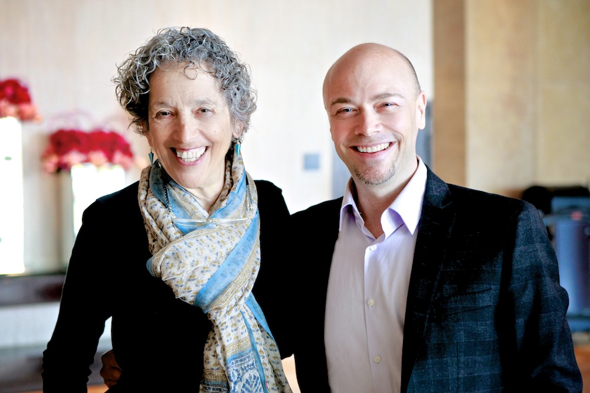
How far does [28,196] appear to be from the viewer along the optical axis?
413 cm

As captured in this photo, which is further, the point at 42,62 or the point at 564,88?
the point at 564,88

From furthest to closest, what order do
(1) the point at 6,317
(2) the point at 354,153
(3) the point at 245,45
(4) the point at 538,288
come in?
(3) the point at 245,45 → (1) the point at 6,317 → (2) the point at 354,153 → (4) the point at 538,288

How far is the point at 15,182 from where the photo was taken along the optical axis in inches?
162

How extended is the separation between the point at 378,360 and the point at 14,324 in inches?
141

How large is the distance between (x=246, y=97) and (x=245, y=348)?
0.75 meters

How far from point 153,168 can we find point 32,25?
3147mm

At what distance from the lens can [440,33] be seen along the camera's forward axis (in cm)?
479

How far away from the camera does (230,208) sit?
1.60 metres

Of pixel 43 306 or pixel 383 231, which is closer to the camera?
pixel 383 231

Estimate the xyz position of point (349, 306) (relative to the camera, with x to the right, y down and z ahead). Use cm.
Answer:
(15, 30, 148)

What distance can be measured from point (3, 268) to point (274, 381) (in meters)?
3.12

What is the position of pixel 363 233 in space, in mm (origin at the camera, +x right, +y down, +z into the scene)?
(197, 107, 1561)

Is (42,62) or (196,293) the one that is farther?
(42,62)

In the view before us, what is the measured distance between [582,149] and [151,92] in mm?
4994

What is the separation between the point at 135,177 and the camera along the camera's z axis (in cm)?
441

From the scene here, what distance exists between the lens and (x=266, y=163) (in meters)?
4.92

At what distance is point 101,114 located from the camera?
14.1ft

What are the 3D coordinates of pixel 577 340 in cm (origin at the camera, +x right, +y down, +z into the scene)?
(236, 121, 456)

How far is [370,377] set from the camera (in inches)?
56.1

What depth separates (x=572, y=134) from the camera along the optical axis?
17.4 ft

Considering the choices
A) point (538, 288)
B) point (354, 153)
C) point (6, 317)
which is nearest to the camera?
point (538, 288)

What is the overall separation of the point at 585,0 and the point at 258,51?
3.22m
